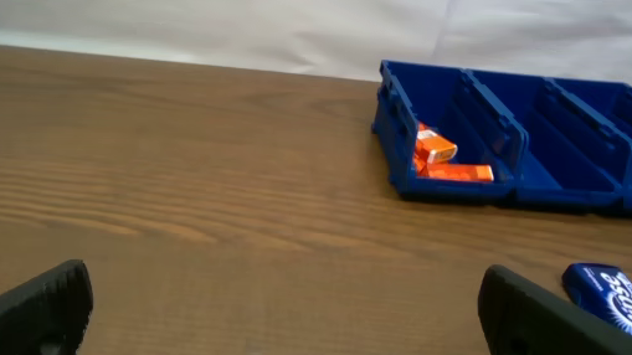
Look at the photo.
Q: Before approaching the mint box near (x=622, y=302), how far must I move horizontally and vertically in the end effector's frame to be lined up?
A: Move 0.227 m to the right and 0.145 m down.
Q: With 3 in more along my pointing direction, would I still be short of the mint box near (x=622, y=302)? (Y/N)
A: Y
